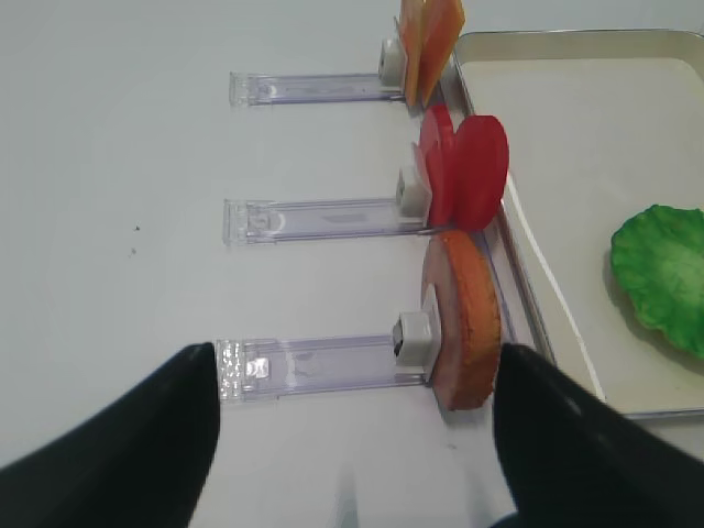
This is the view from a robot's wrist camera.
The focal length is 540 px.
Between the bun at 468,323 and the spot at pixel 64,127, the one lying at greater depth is the spot at pixel 64,127.
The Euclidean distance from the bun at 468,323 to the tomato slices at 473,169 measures 0.12 m.
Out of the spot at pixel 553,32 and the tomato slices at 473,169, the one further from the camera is the spot at pixel 553,32.
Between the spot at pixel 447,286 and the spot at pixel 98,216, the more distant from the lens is the spot at pixel 98,216.
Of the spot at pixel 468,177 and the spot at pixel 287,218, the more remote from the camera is the spot at pixel 287,218.
